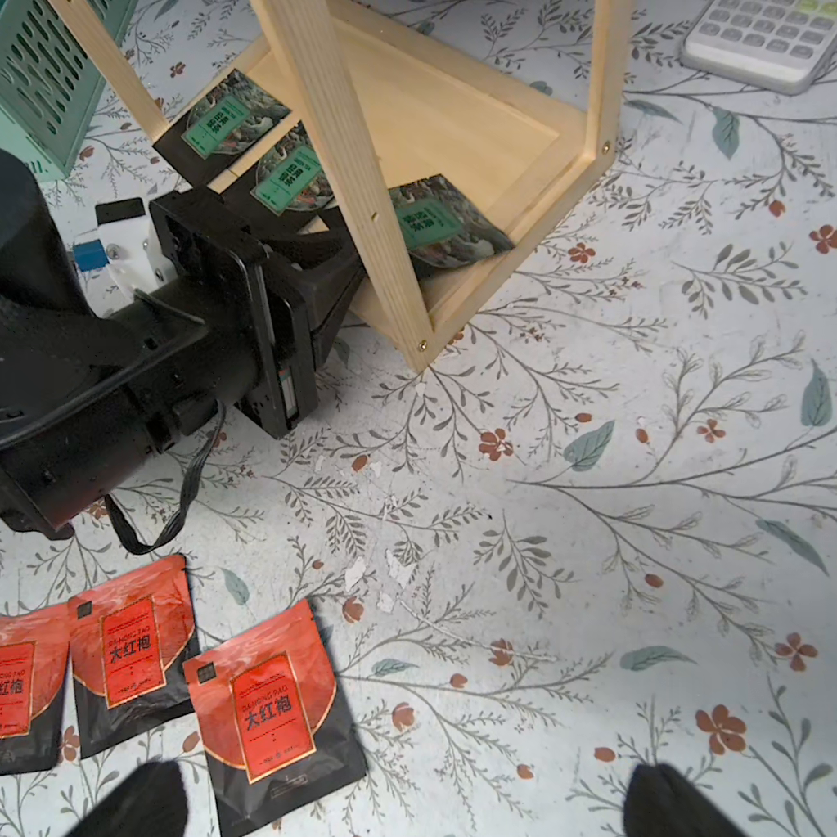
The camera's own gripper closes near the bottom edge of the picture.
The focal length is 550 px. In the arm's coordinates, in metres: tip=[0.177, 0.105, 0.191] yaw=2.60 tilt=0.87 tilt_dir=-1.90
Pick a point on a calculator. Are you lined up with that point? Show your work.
Calculator: pixel (763, 42)
Where the gripper would land if lowered vertically: (505, 743)
Error right in the image ≈ 0.182 m
Error up in the image ≈ 0.373 m
Image right, in the arm's axes = (cos(yaw), sin(yaw)) = (cos(2.60), sin(2.60)) = (-0.857, 0.516)
Image up, in the arm's axes = (-sin(yaw), cos(yaw)) = (-0.516, -0.857)
Move = error right × image right + error up × image up = 0.182 × (-0.857, 0.516) + 0.373 × (-0.516, -0.857) = (-0.348, -0.226) m
Target = tip + move = (0.177, 0.105) + (-0.348, -0.226) = (-0.171, -0.121) m
Distance to move = √((-0.348)² + (-0.226)²) = 0.415 m
Lined up (within 0.02 m)? 0.415 ≥ 0.02, so no
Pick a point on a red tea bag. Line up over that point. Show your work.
Red tea bag: pixel (11, 659)
Where the gripper would land if lowered vertically: (505, 743)
Error right in the image ≈ -0.297 m
Error up in the image ≈ 0.038 m
Image right, in the arm's axes = (cos(yaw), sin(yaw)) = (cos(2.60), sin(2.60)) = (-0.857, 0.516)
Image up, in the arm's axes = (-sin(yaw), cos(yaw)) = (-0.516, -0.857)
Move = error right × image right + error up × image up = -0.297 × (-0.857, 0.516) + 0.038 × (-0.516, -0.857) = (0.235, -0.186) m
Target = tip + move = (0.177, 0.105) + (0.235, -0.186) = (0.412, -0.081) m
Distance to move = √(0.235² + (-0.186)²) = 0.300 m
Lined up already (within 0.02 m)? 0.300 ≥ 0.02, so no
